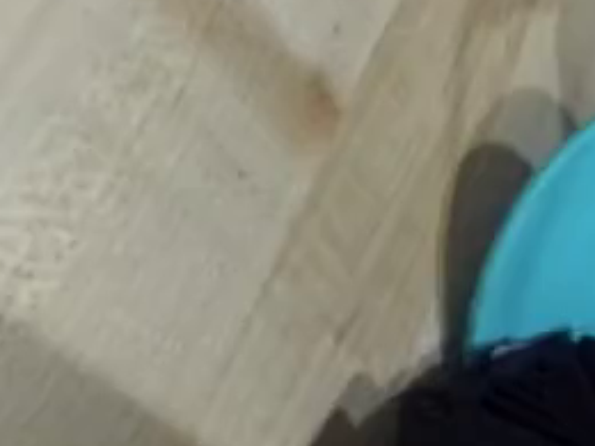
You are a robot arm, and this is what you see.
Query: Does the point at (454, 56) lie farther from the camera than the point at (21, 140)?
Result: Yes
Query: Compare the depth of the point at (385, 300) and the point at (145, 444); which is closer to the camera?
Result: Looks like the point at (145, 444).
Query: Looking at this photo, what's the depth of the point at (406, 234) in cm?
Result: Approximately 17 centimeters.
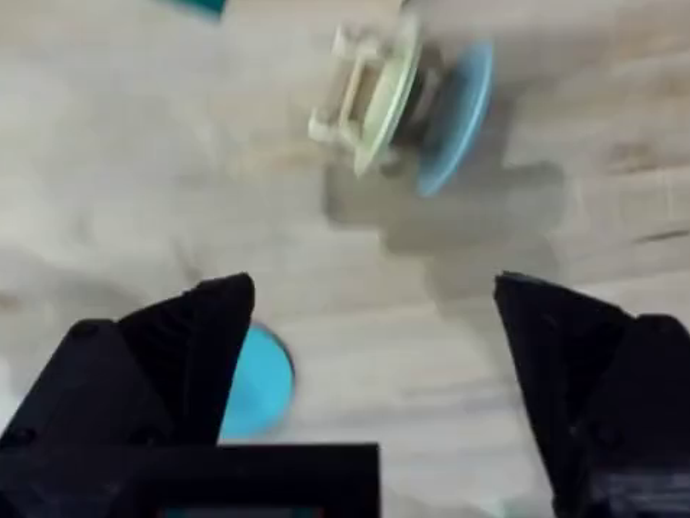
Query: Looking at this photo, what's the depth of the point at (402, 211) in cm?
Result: Approximately 45 centimeters.
